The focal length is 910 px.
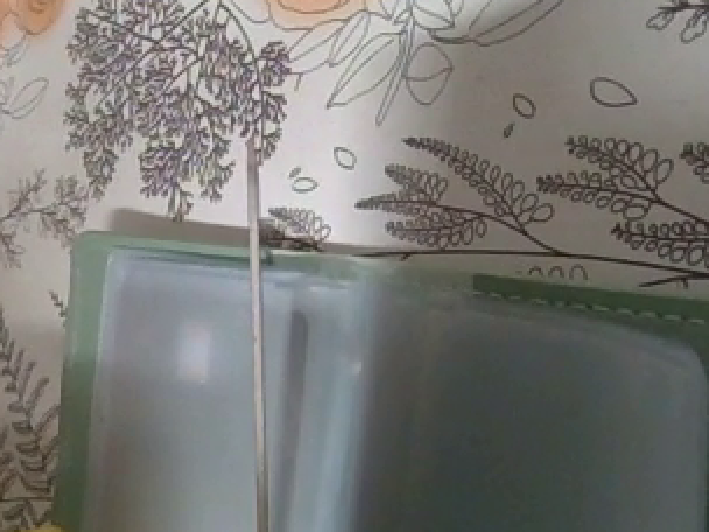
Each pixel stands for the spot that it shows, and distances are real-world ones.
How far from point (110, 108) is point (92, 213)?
25 mm

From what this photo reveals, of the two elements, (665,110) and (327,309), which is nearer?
(665,110)

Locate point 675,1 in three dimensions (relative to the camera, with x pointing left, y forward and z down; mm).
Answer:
(-40, 120, -33)

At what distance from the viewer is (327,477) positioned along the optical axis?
5.73 inches

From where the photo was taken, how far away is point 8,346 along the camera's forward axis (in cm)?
23.3

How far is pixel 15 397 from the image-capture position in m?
0.227

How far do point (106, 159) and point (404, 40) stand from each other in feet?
0.290

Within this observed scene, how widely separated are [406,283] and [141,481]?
7.3 centimetres

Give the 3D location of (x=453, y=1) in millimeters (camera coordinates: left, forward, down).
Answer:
(-15, 143, -41)

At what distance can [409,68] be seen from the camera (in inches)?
5.82

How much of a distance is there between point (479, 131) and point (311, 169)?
35 mm

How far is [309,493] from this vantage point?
14.8 centimetres

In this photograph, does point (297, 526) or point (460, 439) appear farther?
point (297, 526)

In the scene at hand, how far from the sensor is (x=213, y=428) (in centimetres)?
16.3

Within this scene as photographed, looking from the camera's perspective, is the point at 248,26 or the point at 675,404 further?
the point at 248,26

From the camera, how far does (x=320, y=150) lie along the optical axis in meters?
0.160

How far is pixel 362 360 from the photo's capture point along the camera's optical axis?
0.144 metres

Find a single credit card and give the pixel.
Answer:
(257, 337)
